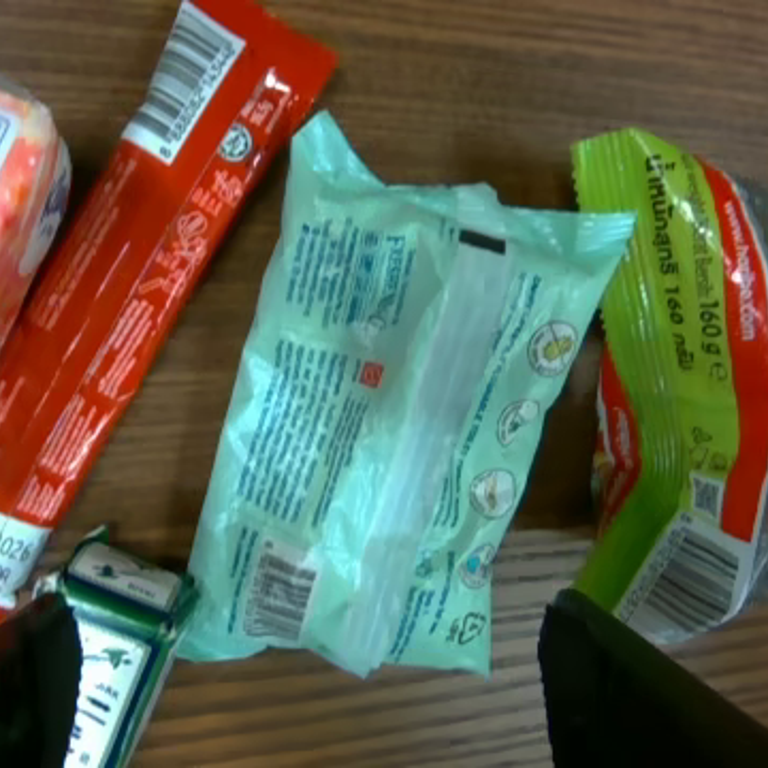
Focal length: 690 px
From the camera, which is not to the right of the other, the pale green packet at 434,286 or the barcode strip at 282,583? Answer: The barcode strip.
Sweeping your gaze from the left side of the picture, which of the pale green packet at 434,286 or the barcode strip would you notice later? Answer: The pale green packet.
